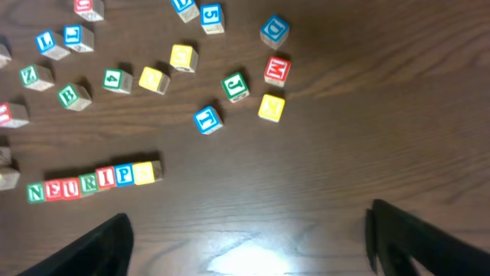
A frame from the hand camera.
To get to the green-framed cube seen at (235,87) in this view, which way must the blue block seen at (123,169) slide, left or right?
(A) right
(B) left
(A) right
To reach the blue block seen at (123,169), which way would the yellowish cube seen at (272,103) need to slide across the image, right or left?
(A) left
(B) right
(A) left
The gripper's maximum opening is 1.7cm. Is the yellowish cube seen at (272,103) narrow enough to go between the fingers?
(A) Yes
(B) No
(B) No
